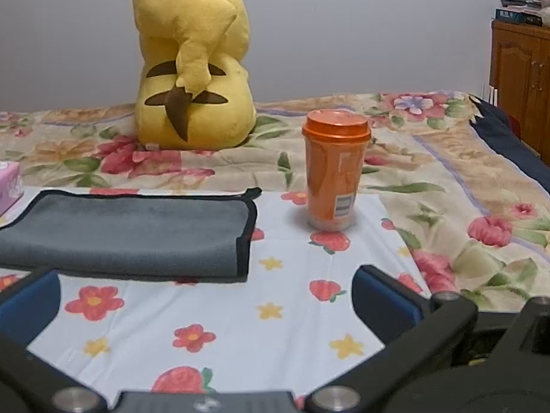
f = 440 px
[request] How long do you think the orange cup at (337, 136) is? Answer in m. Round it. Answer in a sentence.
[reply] The physical length of the orange cup at (337, 136) comes to roughly 0.15 meters.
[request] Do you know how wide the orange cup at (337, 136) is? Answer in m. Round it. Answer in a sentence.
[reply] The span of the orange cup at (337, 136) from edge to edge is 0.06 meters.
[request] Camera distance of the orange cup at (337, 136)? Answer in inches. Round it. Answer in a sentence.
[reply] The orange cup at (337, 136) lies at roughly 19 inches from the camera.
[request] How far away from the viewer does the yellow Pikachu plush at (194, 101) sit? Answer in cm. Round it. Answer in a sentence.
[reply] Along the camera's viewing axis, the yellow Pikachu plush at (194, 101) is 81 centimeters out.
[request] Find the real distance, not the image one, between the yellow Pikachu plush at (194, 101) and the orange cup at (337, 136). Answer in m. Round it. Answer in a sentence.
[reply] The distance from the yellow Pikachu plush at (194, 101) to the orange cup at (337, 136) is 0.39 meters.
